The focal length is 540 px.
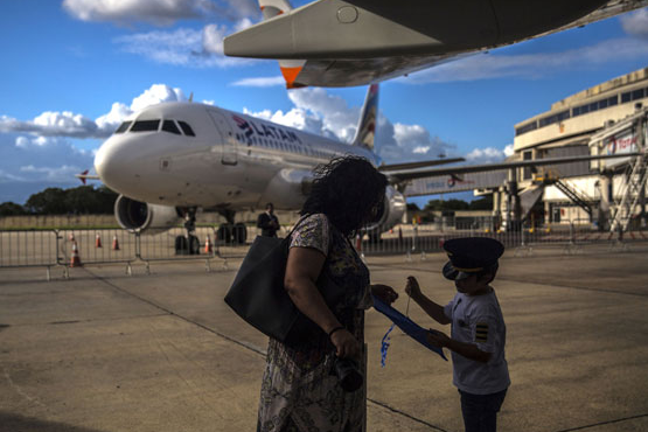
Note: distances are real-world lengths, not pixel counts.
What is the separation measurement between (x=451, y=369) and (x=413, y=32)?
91.6 inches

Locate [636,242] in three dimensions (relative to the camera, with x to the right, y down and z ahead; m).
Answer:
(10.40, 0.87, 18.03)

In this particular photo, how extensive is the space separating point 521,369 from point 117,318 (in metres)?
4.11

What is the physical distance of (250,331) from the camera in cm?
511

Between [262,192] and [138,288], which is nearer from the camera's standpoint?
[138,288]

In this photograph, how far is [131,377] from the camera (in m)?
3.70

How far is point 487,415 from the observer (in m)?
2.03

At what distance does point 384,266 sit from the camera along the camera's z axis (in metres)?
11.3

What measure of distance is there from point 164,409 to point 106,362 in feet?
3.96

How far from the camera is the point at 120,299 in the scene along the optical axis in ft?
23.3

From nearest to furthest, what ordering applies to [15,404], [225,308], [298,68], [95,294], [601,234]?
[15,404] < [298,68] < [225,308] < [95,294] < [601,234]

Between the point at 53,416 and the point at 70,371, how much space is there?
0.87m

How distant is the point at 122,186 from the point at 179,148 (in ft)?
4.70

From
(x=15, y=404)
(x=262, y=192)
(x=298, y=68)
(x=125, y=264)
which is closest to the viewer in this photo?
(x=15, y=404)

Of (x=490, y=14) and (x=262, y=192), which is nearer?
(x=490, y=14)

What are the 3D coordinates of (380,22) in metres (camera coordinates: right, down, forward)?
(0.36, -1.23, 3.45)

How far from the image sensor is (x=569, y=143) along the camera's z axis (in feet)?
156

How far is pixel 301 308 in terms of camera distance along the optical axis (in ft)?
5.38

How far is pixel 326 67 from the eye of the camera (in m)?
4.01

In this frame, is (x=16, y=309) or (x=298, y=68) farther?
(x=16, y=309)

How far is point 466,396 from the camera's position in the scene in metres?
2.07

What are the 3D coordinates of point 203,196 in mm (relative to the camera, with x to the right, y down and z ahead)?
(-2863, -458, 12886)

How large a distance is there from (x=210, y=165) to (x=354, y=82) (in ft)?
27.4
